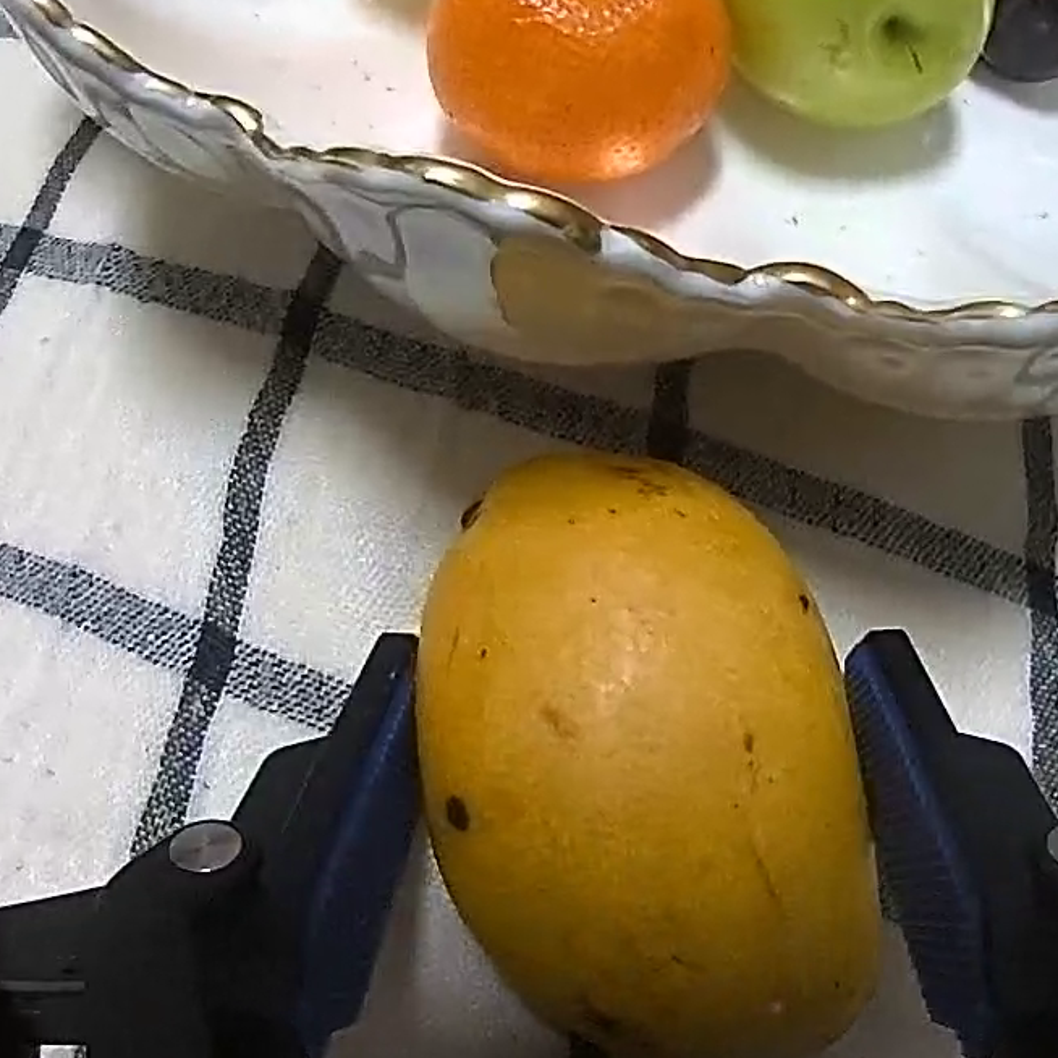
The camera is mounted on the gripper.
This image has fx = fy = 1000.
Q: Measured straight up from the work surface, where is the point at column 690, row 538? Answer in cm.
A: Its height is 3.1 cm.
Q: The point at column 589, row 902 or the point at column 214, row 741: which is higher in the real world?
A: It's the point at column 589, row 902.
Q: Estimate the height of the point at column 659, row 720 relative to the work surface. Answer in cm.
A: Its height is 3.3 cm.
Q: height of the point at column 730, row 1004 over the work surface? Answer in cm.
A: Its height is 2.5 cm.
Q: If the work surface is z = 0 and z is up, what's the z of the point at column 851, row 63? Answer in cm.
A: Its height is 3.1 cm.
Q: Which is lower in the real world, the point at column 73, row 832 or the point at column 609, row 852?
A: The point at column 73, row 832 is lower.
